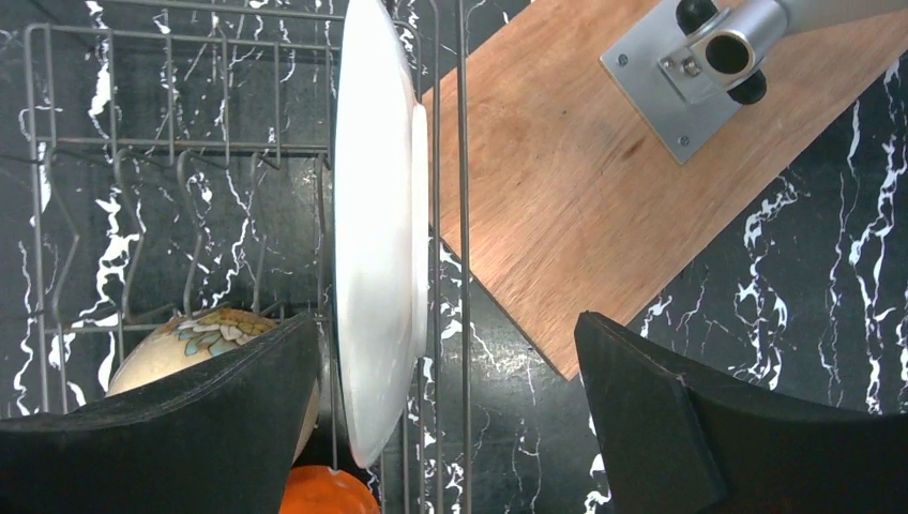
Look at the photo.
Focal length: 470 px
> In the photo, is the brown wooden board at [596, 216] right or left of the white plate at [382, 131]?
Right
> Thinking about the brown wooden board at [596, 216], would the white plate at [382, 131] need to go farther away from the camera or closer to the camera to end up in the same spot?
Farther
